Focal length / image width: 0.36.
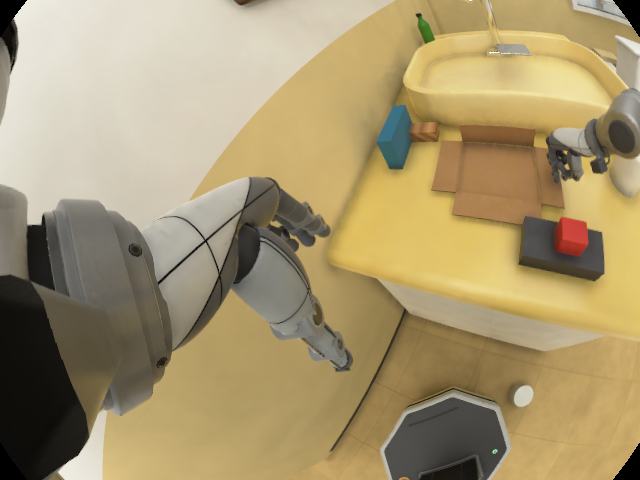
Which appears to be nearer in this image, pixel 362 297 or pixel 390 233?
pixel 390 233

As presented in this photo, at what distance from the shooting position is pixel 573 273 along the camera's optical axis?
213mm

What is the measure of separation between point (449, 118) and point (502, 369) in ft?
3.69

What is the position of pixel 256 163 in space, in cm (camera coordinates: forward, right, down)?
(38.3, -11.4, -13.7)

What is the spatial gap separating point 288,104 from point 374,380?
129.5 cm

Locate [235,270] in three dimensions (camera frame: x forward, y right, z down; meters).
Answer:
(0.076, -0.030, 0.011)

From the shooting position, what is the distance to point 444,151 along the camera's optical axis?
1.642ft

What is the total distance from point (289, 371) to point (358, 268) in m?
0.34

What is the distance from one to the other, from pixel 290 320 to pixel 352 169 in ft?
1.82

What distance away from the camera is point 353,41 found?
19.97 inches

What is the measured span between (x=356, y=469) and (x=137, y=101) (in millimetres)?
1659

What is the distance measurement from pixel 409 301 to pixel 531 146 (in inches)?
27.75

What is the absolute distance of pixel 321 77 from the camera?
1.481 ft

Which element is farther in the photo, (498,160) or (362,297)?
(362,297)

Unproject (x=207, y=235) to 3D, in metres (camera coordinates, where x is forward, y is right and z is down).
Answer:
(0.066, -0.036, -0.001)

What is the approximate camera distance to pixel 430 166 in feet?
1.69

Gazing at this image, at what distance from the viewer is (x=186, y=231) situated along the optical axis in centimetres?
6.2

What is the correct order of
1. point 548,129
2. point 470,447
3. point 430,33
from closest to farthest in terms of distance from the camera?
point 548,129 → point 470,447 → point 430,33

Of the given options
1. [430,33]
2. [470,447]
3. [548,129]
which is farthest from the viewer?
[430,33]

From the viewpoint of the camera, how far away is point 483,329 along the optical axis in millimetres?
736

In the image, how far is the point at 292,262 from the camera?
3.71 inches

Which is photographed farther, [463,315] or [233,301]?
[463,315]

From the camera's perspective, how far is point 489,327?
66.4cm
